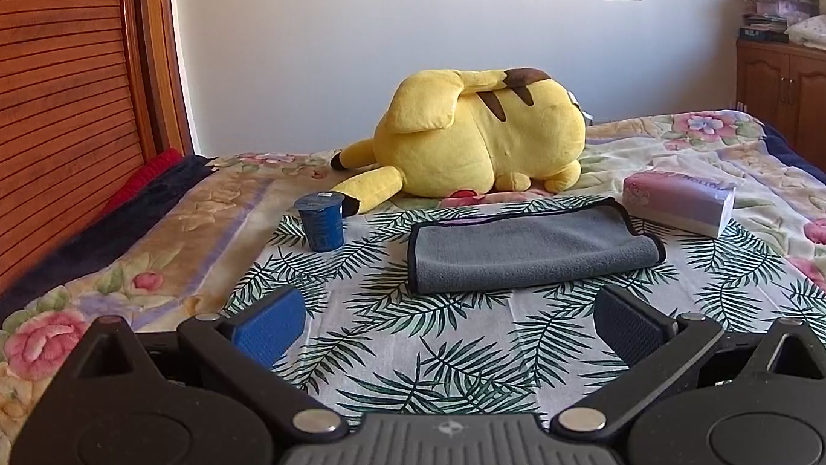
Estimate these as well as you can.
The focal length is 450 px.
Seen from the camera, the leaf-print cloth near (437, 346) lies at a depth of 392 millimetres.
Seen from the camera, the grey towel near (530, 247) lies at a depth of 540 millimetres.
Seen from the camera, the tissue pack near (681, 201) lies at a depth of 553 millimetres.
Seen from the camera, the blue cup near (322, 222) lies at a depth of 569 millimetres.
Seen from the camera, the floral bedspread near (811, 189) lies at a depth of 669 millimetres.
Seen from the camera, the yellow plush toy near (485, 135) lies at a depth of 785 millimetres.
